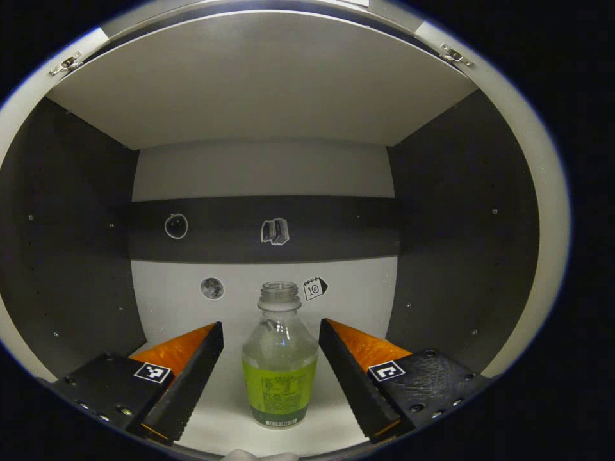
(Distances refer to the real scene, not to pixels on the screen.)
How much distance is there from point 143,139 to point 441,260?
1.568 feet

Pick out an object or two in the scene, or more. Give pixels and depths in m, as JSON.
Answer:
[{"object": "green-labelled bottle", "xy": [279, 358], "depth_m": 0.117}]

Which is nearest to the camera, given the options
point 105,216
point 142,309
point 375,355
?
point 375,355

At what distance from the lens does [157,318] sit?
0.256 metres

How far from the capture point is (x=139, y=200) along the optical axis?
252 mm

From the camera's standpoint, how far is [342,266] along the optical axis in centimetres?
32.6

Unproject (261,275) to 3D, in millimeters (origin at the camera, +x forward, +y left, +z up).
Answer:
(298, 68, -77)

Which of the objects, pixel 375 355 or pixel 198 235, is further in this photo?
pixel 198 235

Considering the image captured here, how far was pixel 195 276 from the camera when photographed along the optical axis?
0.902 ft

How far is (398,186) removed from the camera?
33.5 centimetres

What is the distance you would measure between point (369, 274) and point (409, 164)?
21.7cm

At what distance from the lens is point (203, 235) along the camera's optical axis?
278 millimetres

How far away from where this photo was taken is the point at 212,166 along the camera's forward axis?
0.280 metres

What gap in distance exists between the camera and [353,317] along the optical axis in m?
0.333

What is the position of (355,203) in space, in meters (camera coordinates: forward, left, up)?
(0.330, -0.079, 0.049)

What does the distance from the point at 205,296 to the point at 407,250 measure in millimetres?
337

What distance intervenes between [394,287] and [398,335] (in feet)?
0.347

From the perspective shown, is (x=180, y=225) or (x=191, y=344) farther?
(x=180, y=225)
